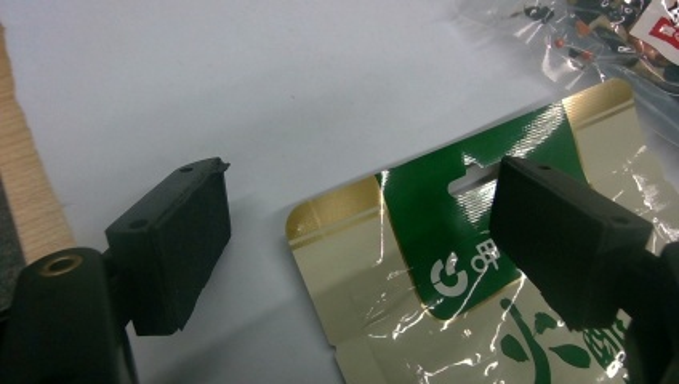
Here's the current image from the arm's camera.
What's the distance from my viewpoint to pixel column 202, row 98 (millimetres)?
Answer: Approximately 112 millimetres.
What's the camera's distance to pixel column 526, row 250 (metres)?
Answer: Approximately 0.085 metres.
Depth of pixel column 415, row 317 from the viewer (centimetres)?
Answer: Approximately 9.9 centimetres.
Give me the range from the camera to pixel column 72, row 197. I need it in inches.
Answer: Approximately 3.8 inches.
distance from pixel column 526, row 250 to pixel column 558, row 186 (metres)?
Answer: Approximately 0.017 metres.
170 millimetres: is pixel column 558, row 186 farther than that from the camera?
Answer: No.
